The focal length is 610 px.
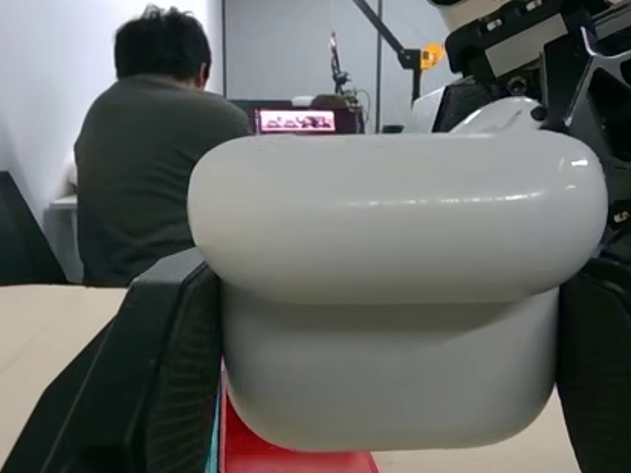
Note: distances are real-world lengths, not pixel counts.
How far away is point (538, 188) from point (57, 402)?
0.06m

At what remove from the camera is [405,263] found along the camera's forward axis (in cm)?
7.4

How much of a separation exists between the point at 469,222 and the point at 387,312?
0.060 ft

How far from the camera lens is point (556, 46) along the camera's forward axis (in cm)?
14.5

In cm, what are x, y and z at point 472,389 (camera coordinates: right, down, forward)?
(2.3, 2.2, 8.6)

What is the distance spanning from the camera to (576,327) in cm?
8.4

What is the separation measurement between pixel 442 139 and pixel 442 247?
0.02m

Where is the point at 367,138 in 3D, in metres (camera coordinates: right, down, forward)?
(0.007, -0.014, 0.083)

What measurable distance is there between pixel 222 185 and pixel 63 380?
0.03 meters

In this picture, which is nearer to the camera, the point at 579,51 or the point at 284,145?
the point at 284,145

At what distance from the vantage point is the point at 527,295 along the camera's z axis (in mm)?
79

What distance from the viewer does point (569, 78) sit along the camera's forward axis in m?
0.14

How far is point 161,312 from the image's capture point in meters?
0.07

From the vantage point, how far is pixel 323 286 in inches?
3.04

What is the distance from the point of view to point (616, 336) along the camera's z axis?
72mm

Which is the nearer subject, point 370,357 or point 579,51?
point 370,357

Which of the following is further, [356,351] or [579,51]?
[579,51]

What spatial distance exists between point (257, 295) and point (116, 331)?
0.02 meters

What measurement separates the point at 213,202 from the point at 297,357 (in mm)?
25

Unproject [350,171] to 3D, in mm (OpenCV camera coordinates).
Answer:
(4, -8, 77)

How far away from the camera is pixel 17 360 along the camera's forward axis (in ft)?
1.64
